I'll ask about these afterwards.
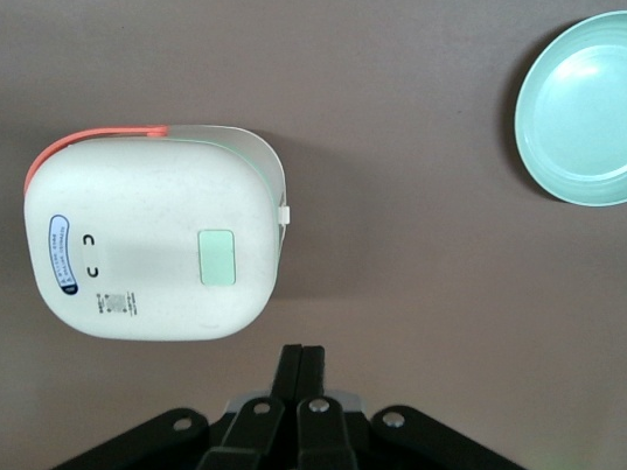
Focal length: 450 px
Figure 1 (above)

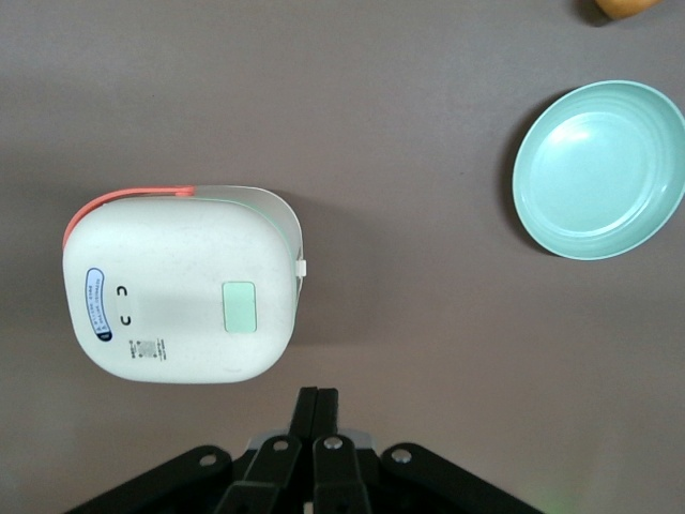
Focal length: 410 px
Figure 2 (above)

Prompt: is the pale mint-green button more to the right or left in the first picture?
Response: left

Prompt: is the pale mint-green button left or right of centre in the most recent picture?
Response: left

